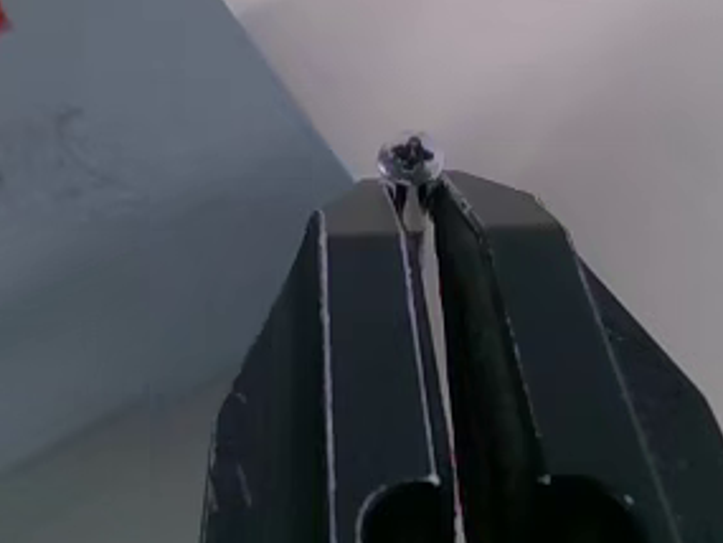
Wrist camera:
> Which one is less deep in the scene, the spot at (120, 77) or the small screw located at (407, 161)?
The small screw located at (407, 161), by the look of it.
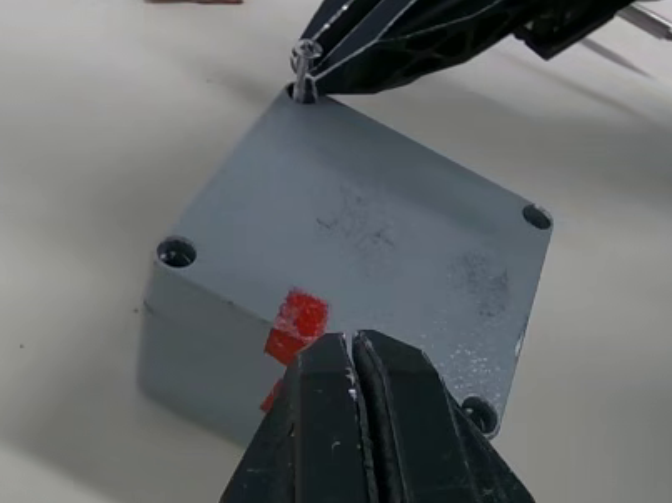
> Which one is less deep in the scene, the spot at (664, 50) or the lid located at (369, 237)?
The lid located at (369, 237), by the look of it.
